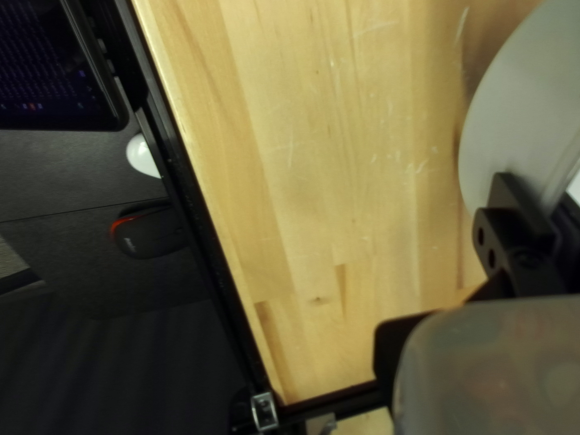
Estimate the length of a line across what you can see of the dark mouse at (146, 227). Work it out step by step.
Actual size: about 7.0 cm
Opposite edges: (139, 203), (155, 257)
Apparent size = sqrt((155 - 139)^2 + (257 - 203)^2) = 56 px
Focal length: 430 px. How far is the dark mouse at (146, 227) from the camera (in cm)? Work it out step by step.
Distance from the camera = focal length * actual size / apparent size = 430 * 7.0 / 56 = 53.8 cm
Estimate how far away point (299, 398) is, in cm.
42.0
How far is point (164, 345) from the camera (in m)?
1.03
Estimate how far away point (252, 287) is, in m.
0.34
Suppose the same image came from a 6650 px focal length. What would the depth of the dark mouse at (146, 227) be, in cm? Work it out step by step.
Distance from the camera = focal length * actual size / apparent size = 6650 * 7.0 / 56 = 831.2 cm
